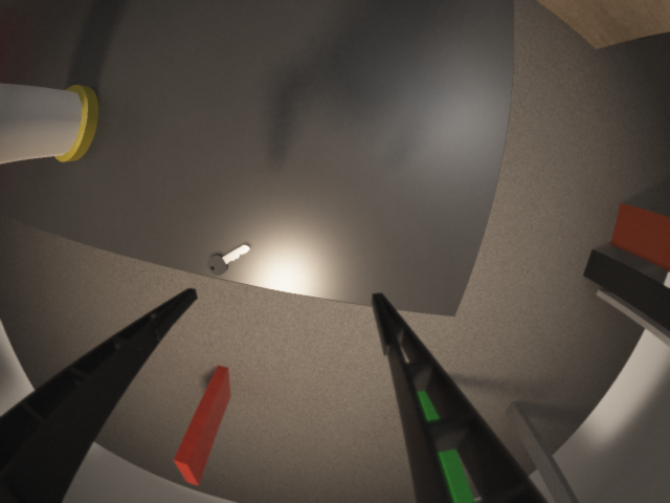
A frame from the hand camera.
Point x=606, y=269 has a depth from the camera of 104.2 centimetres.
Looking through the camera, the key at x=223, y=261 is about 22.4 centimetres away.
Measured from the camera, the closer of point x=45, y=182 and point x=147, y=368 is point x=45, y=182.
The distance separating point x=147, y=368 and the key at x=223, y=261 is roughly 192.1 centimetres.
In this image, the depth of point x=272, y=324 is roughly 128.6 centimetres.
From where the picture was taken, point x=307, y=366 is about 137.6 centimetres away.
